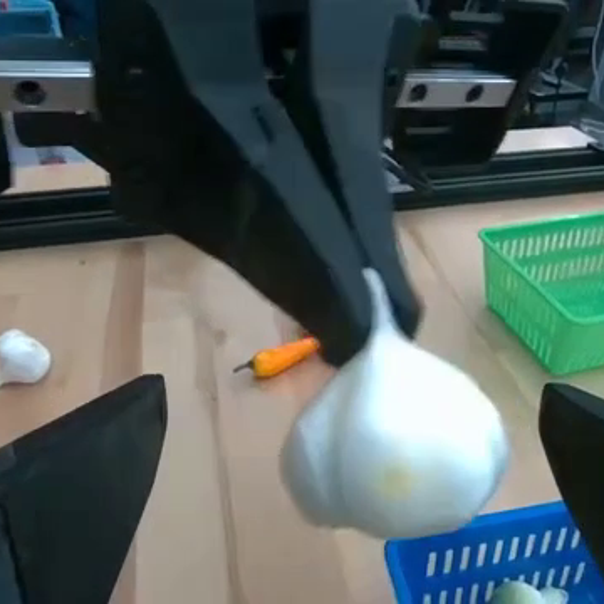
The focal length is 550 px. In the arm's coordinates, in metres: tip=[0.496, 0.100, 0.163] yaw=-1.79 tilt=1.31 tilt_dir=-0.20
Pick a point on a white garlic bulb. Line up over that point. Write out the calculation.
White garlic bulb: pixel (396, 440)
Where the gripper would land: (359, 399)
Gap right in the picture ≈ 0.004 m
Gap up in the picture ≈ -0.026 m
Picture right, in the arm's axes = (cos(yaw), sin(yaw)) = (cos(-1.79), sin(-1.79)) = (-0.217, -0.976)
Picture up, in the arm's axes = (-sin(yaw), cos(yaw)) = (0.976, -0.217)
Move = gap right × picture right + gap up × picture up = 0.004 × (-0.217, -0.976) + (-0.026) × (0.976, -0.217) = (-0.026, 0.002) m
Goal = tip + move = (0.496, 0.100) + (-0.026, 0.002) = (0.470, 0.102) m
Length of the move = √((-0.026)² + 0.002²) = 0.026 m
Already lined up (within 0.02 m)? 0.026 ≥ 0.02, so no
